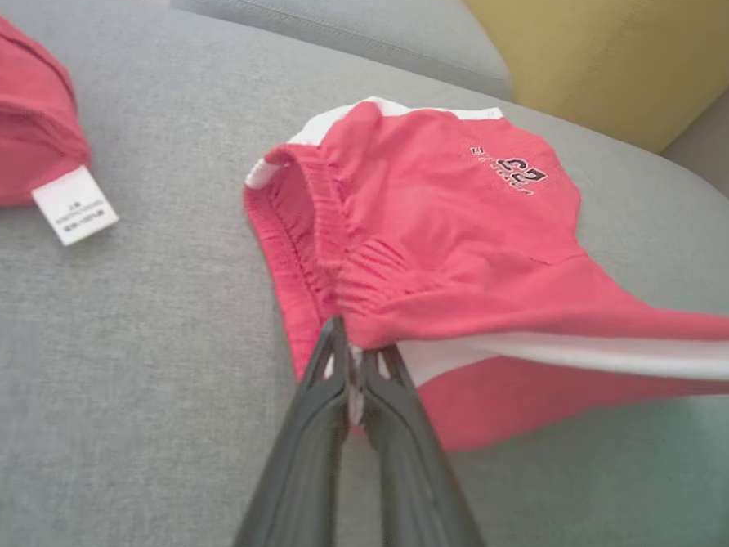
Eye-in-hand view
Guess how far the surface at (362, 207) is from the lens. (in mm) 230 mm
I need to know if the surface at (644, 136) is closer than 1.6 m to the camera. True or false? True
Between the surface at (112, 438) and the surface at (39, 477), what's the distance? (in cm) 2.6 cm
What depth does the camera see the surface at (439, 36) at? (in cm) 65.1 cm
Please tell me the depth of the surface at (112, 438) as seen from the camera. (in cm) 15.0 cm
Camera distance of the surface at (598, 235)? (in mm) 344 mm
